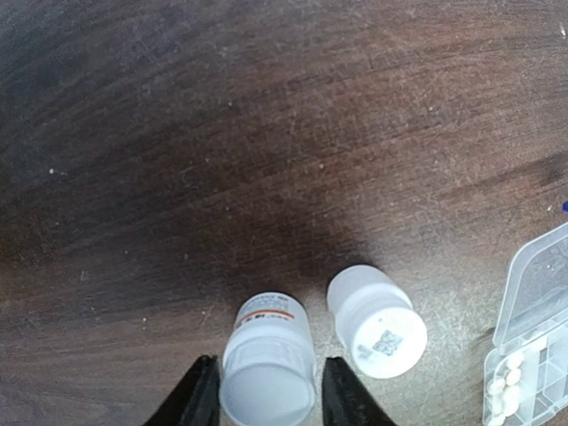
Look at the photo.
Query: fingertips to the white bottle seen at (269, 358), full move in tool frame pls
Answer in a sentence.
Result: The arm brings its fingertips to the white bottle seen at (269, 358) by translating the gripper 1 millimetre to the left, 12 millimetres up and 3 millimetres back.
